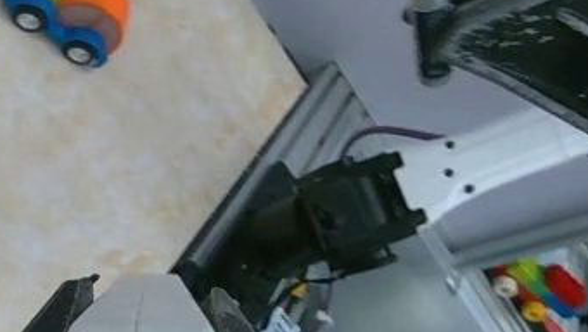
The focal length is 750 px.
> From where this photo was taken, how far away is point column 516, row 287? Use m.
1.062 m
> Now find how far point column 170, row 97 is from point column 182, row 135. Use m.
0.037 m
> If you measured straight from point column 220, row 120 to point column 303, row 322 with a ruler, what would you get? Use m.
0.204 m
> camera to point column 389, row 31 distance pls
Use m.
0.883 m
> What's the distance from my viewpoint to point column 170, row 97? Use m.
0.665 m
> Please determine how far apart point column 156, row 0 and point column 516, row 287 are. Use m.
0.639 m
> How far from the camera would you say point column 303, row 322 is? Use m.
0.696 m
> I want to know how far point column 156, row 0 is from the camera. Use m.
0.698 m
